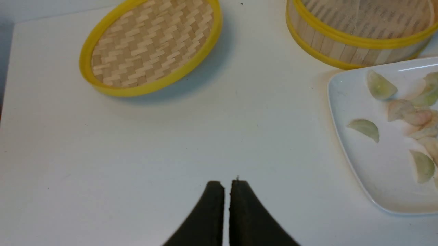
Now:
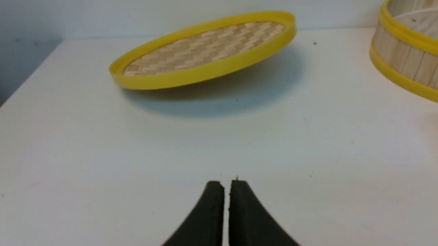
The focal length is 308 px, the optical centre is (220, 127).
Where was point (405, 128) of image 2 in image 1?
[302, 89]
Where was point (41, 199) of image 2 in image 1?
[74, 185]
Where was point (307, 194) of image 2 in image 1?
[239, 153]
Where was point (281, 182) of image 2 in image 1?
[223, 147]
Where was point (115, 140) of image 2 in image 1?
[105, 131]
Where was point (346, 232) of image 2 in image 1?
[261, 173]
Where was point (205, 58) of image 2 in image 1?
[153, 40]
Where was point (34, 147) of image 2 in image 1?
[48, 146]
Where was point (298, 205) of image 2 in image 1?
[234, 161]
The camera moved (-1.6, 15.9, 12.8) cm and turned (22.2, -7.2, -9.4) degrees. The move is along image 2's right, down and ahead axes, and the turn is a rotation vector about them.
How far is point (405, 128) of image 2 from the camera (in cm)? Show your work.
Same point in image 1: (302, 89)
Lens distortion: small
With the camera's turn undone = (302, 89) rotated by (-22.2, 7.2, 9.4) degrees = (345, 230)
Shift in y = 230 - 128 = 102 px
Pixels from centre = 230 - 127 = 103 px
Depth = (focal length · move down - pixels from centre · move ahead) / shift = (308 · 15.9 - 103 · 12.8) / 102 = (4897.2 - 1318.4) / 102 = 3578.8 / 102 = 35.1 cm
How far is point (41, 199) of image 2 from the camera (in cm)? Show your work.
Same point in image 1: (74, 185)
Lens distortion: small
With the camera's turn undone = (74, 185) rotated by (-22.2, 7.2, 9.4) degrees = (84, 292)
Shift in y = 292 - 199 = 93 px
Pixels from centre = 292 - 127 = 165 px
Depth = (focal length · move down - pixels from centre · move ahead) / shift = (308 · 15.9 - 165 · 12.8) / 93 = (4897.2 - 2112) / 93 = 2785.2 / 93 = 29.9 cm
